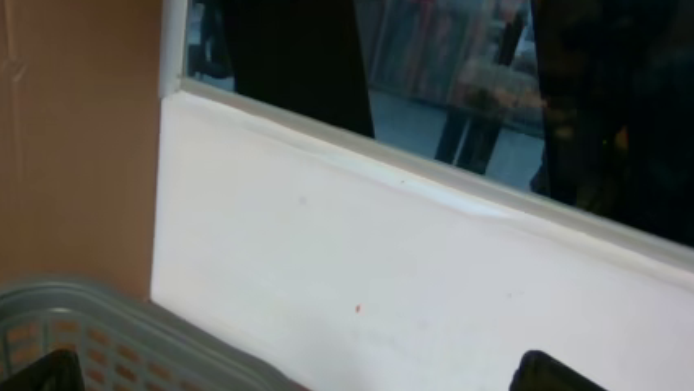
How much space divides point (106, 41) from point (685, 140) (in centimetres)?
61.6

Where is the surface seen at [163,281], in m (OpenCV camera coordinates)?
(-0.303, 0.141, 0.847)

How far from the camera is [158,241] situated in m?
0.824

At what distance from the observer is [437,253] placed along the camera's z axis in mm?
633

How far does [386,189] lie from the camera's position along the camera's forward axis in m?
0.636

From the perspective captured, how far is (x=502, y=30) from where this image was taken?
55.9 centimetres

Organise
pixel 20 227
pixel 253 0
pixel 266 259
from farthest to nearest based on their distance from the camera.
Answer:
1. pixel 266 259
2. pixel 253 0
3. pixel 20 227

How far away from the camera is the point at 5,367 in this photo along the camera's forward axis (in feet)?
1.410

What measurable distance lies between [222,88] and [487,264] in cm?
41.5

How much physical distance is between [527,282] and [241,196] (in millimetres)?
377

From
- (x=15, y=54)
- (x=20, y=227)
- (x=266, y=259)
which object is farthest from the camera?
(x=266, y=259)

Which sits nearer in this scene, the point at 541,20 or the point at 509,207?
the point at 541,20

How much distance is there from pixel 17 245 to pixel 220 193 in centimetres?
26.9

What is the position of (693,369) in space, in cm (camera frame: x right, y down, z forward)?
(34.0, 17.2, 55.7)

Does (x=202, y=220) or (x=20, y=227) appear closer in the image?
(x=20, y=227)

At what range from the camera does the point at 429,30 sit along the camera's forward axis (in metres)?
0.589

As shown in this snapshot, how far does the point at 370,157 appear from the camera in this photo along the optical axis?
64.1 centimetres

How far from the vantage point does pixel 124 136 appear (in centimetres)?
67.5

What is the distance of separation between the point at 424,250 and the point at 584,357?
20.3cm

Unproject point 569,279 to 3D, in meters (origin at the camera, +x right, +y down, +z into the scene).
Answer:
(0.232, 0.088, 0.582)

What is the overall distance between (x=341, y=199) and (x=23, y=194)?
368 mm

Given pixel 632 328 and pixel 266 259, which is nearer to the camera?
pixel 632 328

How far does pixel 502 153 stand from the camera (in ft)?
1.968
